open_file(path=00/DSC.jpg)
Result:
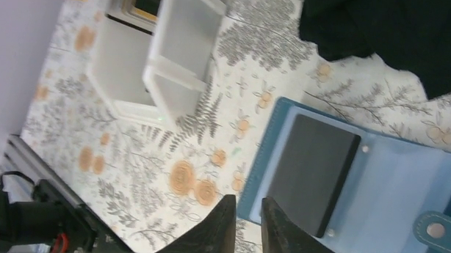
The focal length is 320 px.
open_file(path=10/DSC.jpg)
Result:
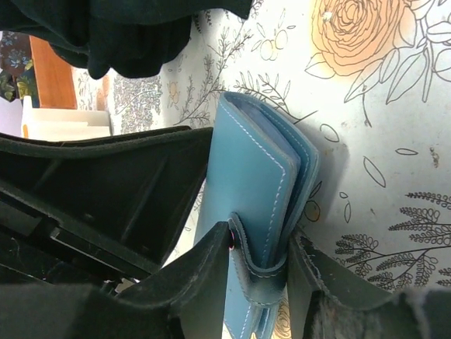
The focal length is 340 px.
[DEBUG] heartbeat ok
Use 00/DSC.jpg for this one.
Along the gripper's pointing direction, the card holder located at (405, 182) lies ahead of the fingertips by 4.3 centimetres.
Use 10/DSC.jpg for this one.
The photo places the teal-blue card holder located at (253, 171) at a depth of 13.2 centimetres.
